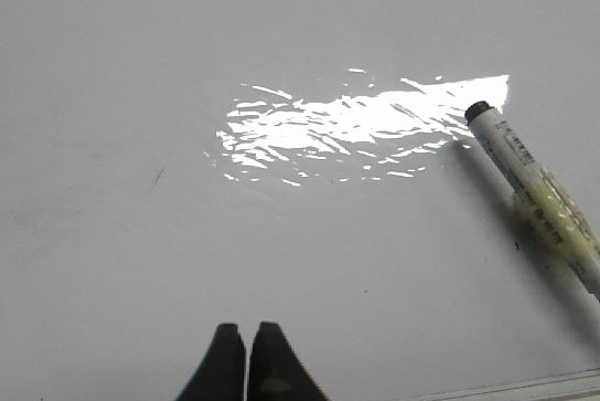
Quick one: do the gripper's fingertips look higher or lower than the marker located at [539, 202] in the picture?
Lower.
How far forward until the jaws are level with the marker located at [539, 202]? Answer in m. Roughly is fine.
0.15 metres.
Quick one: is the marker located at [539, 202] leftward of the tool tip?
No.
